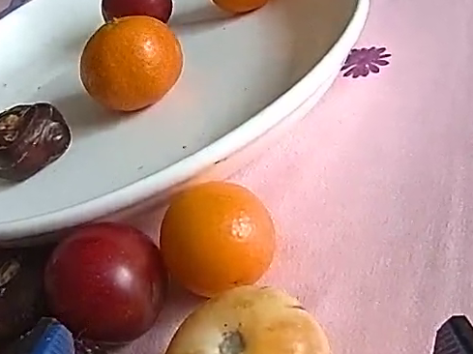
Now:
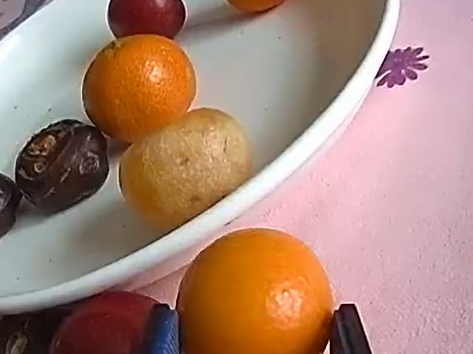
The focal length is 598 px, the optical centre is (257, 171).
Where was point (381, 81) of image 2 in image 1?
[347, 72]
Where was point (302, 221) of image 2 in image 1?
[272, 181]
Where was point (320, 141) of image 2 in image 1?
[295, 103]
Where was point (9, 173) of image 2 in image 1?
out of view
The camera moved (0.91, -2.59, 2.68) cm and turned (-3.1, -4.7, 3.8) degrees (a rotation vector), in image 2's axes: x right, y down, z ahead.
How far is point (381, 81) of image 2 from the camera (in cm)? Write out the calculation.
Same point in image 1: (347, 72)
Lens distortion: small
Corrected for the turn = (347, 72) rotated by (3.1, 4.7, -3.8) degrees = (391, 29)
Disparity in y = 29 - 81 = -52 px
Pixels from centre = 29 - 171 = -142 px
Depth = (focal length * move down - pixels from centre * move ahead) / disparity = (598 * (-2.59) - (-142) * 2.68) / (-52) = (-1548.82 - (-380.56)) / (-52) = -1168.26 / (-52) = 22.5 cm
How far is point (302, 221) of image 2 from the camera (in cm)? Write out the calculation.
Same point in image 1: (272, 181)
Lens distortion: small
Corrected for the turn = (272, 181) rotated by (3.1, 4.7, -3.8) degrees = (321, 146)
Disparity in y = 146 - 221 = -75 px
Pixels from centre = 146 - 171 = -25 px
Depth = (focal length * move down - pixels from centre * move ahead) / disparity = (598 * (-2.59) - (-25) * 2.68) / (-75) = (-1548.82 - (-67)) / (-75) = -1481.82 / (-75) = 19.8 cm
